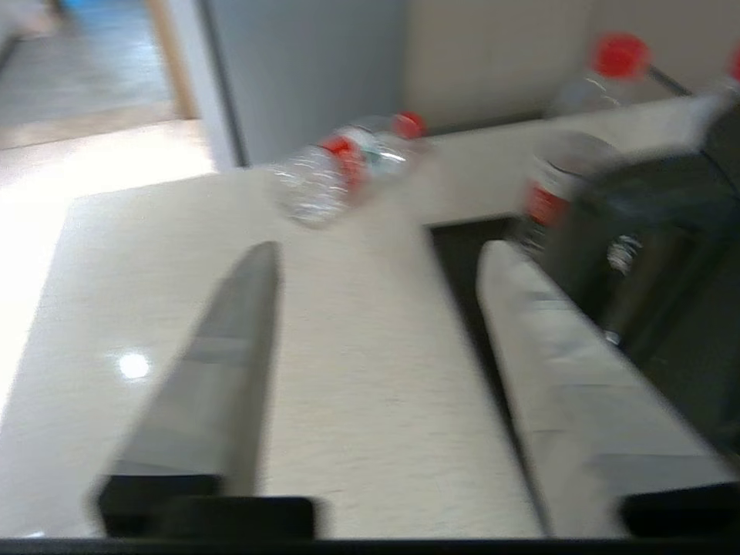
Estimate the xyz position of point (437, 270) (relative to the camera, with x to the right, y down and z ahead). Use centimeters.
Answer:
(7.0, -0.6, 53.4)

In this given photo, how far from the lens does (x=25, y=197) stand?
2.23 metres

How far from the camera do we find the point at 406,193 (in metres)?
0.63

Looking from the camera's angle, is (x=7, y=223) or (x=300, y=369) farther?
(x=7, y=223)

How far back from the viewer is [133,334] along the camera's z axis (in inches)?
18.63

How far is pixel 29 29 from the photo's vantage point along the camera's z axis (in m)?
3.90

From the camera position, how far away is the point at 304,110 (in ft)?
5.35

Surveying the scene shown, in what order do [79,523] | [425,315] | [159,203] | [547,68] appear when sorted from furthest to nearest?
[547,68]
[159,203]
[425,315]
[79,523]

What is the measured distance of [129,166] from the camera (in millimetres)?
2411

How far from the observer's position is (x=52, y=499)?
362mm

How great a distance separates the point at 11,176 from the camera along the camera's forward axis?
237.5 cm

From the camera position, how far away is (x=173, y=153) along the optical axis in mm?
2492

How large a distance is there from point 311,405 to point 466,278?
0.668 ft

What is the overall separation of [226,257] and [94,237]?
0.17 metres

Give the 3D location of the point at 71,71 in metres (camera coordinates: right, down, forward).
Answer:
(-2.034, -1.406, 3.319)

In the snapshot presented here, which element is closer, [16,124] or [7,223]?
[7,223]

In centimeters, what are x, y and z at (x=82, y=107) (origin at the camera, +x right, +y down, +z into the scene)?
(-173.0, -102.5, 294.1)

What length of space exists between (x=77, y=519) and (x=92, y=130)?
2853 mm

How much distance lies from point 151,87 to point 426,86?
2090mm

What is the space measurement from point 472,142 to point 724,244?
50.7 cm

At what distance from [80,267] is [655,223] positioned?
545 millimetres

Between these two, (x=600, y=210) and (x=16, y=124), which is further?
(x=16, y=124)

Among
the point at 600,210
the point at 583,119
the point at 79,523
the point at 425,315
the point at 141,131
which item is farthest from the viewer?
the point at 141,131
